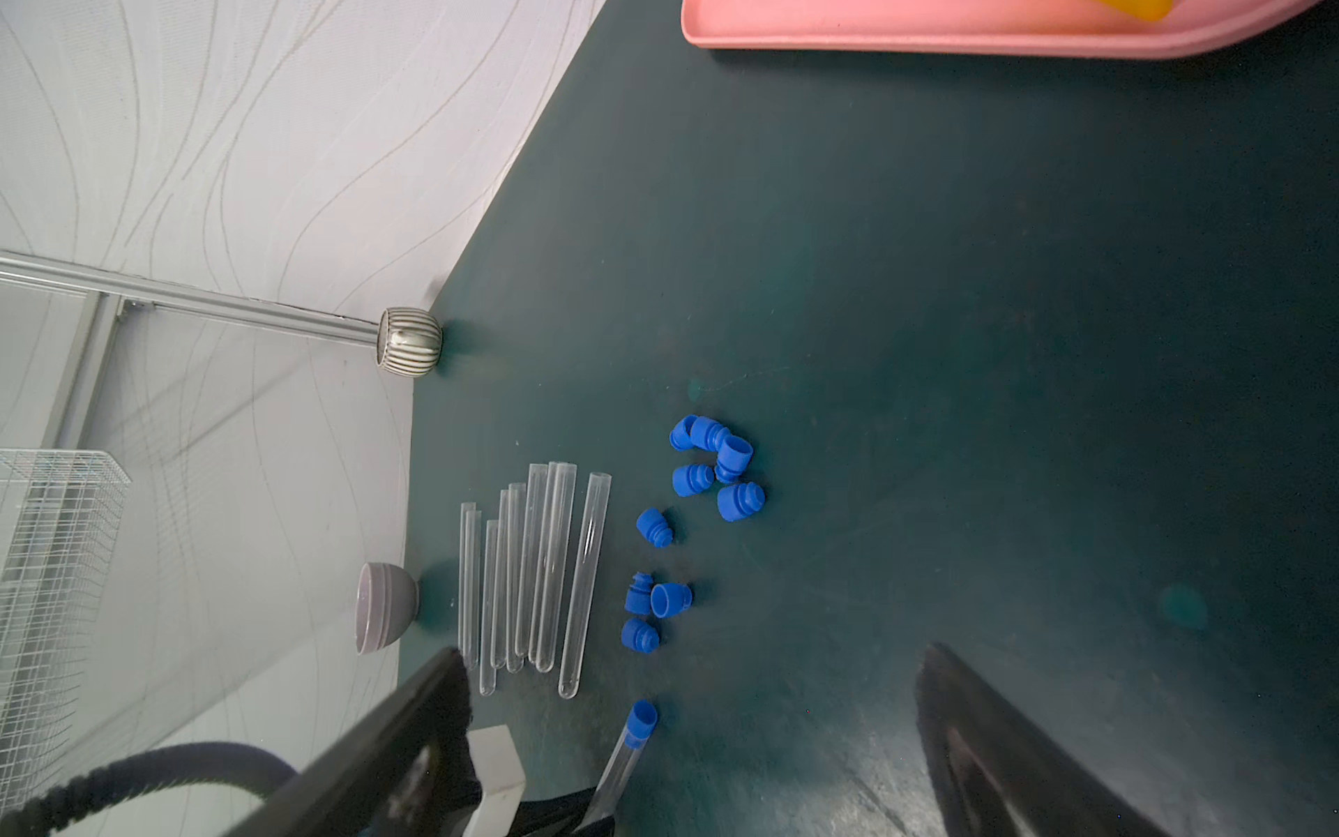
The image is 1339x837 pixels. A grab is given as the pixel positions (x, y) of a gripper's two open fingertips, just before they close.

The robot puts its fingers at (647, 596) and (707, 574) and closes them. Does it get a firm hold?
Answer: Yes

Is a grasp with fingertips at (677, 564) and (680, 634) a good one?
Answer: Yes

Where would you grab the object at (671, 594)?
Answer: [[673, 562], [682, 636]]

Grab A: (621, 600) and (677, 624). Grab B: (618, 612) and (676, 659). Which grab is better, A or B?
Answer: B

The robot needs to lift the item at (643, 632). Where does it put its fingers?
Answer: [[619, 617], [673, 656]]

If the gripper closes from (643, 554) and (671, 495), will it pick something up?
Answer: Yes

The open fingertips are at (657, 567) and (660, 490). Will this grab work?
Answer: Yes

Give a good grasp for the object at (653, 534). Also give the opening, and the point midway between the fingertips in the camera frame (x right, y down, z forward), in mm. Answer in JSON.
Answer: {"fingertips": [[649, 553], [669, 501]], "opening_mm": 35, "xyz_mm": [-15, 68, 288]}

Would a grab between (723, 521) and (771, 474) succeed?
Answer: Yes

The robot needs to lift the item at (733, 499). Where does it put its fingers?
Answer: [[720, 522], [777, 478]]

